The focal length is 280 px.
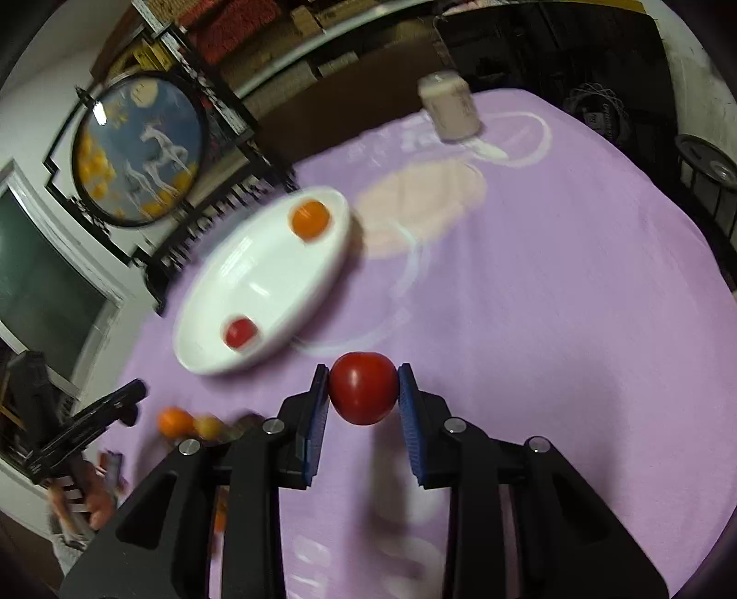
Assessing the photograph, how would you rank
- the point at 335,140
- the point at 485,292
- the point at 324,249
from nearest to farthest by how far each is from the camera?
the point at 485,292, the point at 324,249, the point at 335,140

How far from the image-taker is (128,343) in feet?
3.377

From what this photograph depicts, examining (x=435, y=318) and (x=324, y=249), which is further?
(x=324, y=249)

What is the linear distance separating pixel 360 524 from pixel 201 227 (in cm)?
55.7

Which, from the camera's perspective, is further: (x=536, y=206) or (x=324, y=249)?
(x=324, y=249)

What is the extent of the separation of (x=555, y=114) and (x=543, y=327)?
0.312 m

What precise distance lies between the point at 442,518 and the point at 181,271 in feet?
2.100

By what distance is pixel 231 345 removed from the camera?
9.30 inches

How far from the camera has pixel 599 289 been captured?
12.7cm

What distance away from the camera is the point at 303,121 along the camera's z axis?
0.960 metres

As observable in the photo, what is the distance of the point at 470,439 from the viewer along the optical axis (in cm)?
6.9

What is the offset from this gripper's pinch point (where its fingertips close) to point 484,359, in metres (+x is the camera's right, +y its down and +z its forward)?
(0.066, -0.004, 0.019)

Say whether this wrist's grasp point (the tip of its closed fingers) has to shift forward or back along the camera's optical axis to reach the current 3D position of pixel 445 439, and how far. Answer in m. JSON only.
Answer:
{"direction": "back", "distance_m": 0.056}

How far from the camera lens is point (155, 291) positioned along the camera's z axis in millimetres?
484

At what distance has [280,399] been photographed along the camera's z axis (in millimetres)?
205

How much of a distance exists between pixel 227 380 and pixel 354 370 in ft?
0.644

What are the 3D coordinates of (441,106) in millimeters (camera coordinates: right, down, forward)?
(94, -239, 280)

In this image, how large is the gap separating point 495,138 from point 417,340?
27.4 cm

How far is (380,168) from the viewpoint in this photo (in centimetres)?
36.2

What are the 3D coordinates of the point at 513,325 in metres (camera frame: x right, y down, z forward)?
(0.086, 0.014, 0.149)

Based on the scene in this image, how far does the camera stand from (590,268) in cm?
13.7

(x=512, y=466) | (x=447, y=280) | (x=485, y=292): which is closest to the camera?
(x=512, y=466)

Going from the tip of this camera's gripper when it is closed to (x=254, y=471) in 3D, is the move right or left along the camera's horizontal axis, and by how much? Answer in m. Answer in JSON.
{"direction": "left", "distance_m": 0.028}

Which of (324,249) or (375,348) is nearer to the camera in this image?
(375,348)

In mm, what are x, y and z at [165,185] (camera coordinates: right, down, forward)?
(-371, -215, 398)

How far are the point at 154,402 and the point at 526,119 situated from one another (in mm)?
642

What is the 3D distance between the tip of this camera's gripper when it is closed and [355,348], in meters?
0.071
